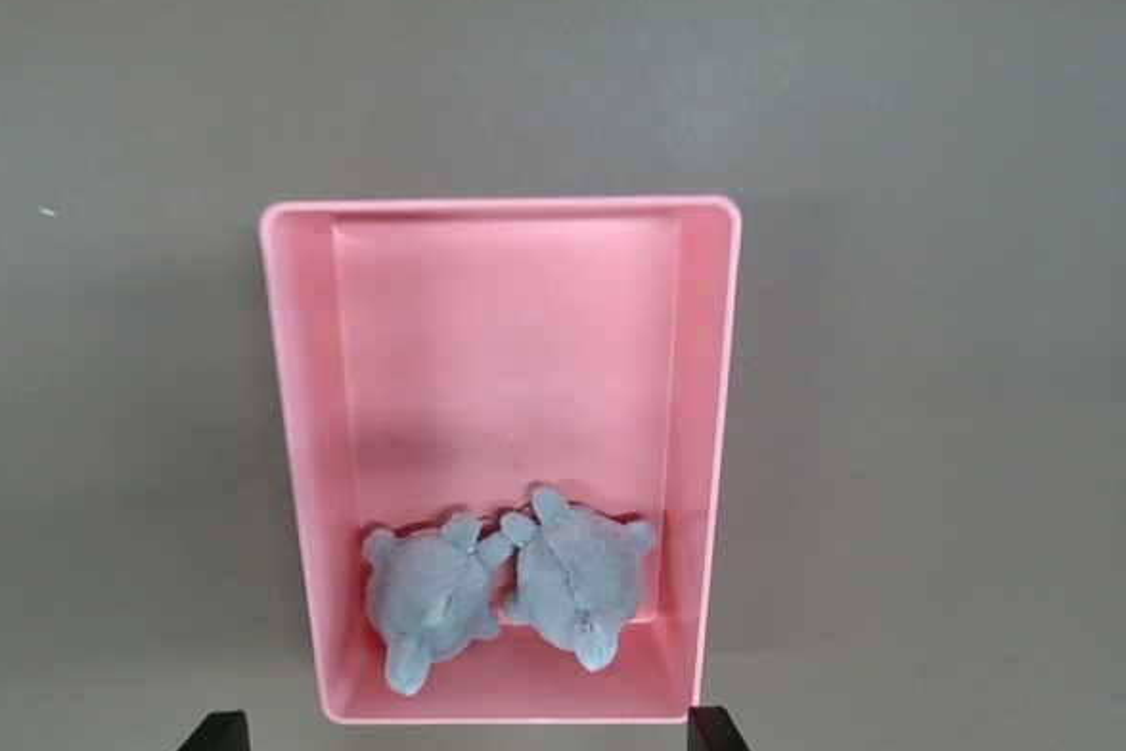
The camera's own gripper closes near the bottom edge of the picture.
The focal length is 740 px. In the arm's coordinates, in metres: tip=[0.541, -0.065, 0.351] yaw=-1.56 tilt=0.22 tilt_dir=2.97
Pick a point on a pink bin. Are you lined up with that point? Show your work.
Pink bin: at (477, 351)
Going straight down, the gripper lands at: (516, 367)
Offset right in the picture ≈ -0.025 m
Offset up in the picture ≈ 0.010 m
Picture right, in the arm's axes = (cos(yaw), sin(yaw)) = (cos(-1.56), sin(-1.56)) = (0.011, -1.000)
Picture up, in the arm's axes = (-sin(yaw), cos(yaw)) = (1.000, 0.011)
Move = offset right × picture right + offset up × picture up = -0.025 × (0.011, -1.000) + 0.010 × (1.000, 0.011) = (0.010, 0.025) m
Target = tip + move = (0.541, -0.065) + (0.010, 0.025) = (0.551, -0.040) m
Length of the move = √(0.010² + 0.025²) = 0.027 m
Lined up (within 0.02 m)? 0.027 ≥ 0.02, so no
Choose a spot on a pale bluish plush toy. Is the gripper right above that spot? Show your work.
Pale bluish plush toy: at (579, 562)
Going straight down, the gripper lands at: (516, 367)
Offset right in the picture ≈ 0.042 m
Offset up in the picture ≈ -0.115 m
Picture right, in the arm's axes = (cos(yaw), sin(yaw)) = (cos(-1.56), sin(-1.56)) = (0.011, -1.000)
Picture up, in the arm's axes = (-sin(yaw), cos(yaw)) = (1.000, 0.011)
Move = offset right × picture right + offset up × picture up = 0.042 × (0.011, -1.000) + (-0.115) × (1.000, 0.011) = (-0.115, -0.043) m
Target = tip + move = (0.541, -0.065) + (-0.115, -0.043) = (0.426, -0.108) m
Length of the move = √((-0.115)² + (-0.043)²) = 0.123 m
Lined up (within 0.02 m)? 0.123 ≥ 0.02, so no
